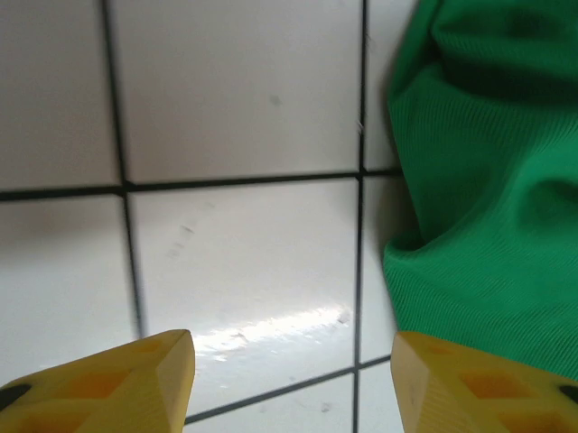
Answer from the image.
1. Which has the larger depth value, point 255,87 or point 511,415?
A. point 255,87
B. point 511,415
A
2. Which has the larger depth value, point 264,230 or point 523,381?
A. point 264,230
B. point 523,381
A
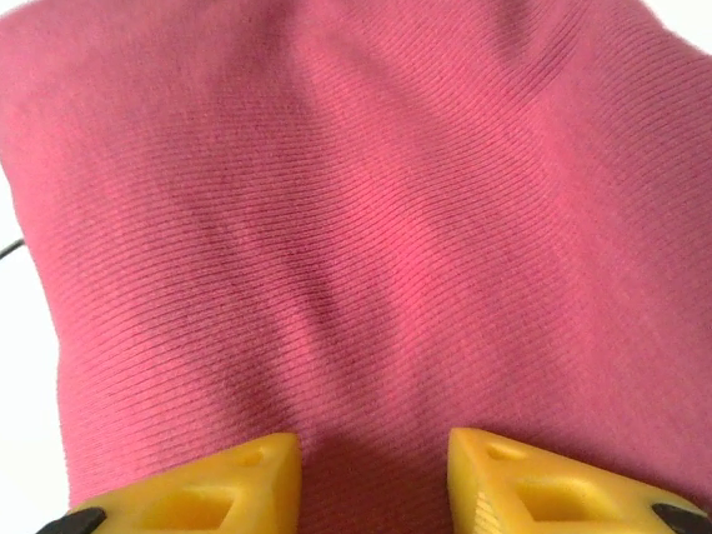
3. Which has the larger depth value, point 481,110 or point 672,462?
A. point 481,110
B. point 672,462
A
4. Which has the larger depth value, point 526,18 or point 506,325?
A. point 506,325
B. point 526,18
B
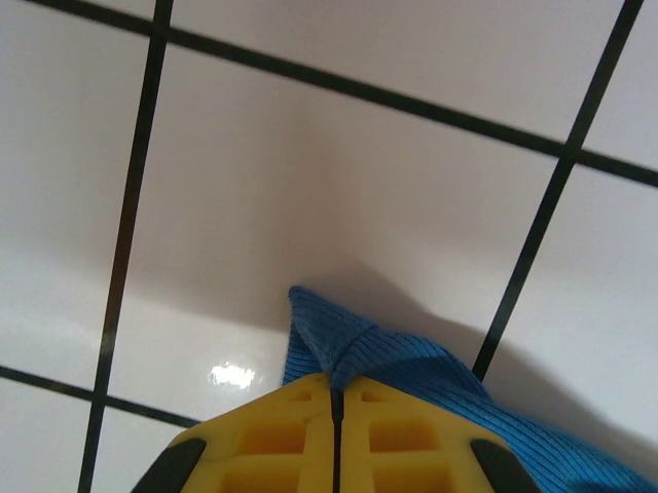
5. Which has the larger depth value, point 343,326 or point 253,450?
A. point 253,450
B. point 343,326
B
